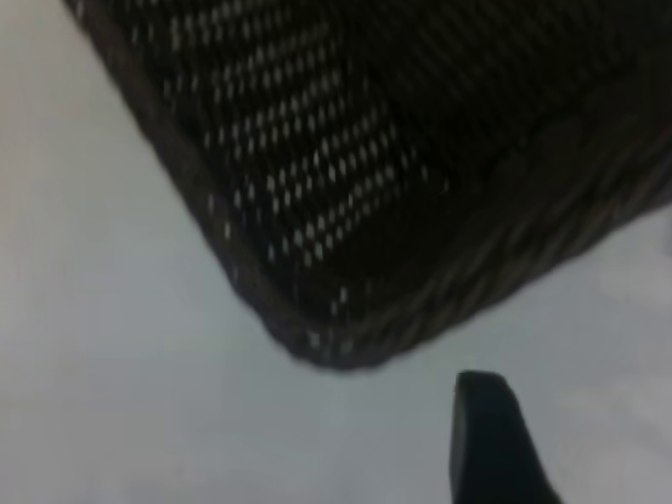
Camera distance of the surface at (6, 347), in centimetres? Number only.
48.4
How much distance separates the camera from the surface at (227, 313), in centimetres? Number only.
37.4
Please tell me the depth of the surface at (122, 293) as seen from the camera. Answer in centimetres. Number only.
41.4
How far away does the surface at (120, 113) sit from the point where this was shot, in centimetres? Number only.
38.8
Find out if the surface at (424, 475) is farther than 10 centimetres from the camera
yes
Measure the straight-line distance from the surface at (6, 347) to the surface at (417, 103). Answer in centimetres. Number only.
33.7
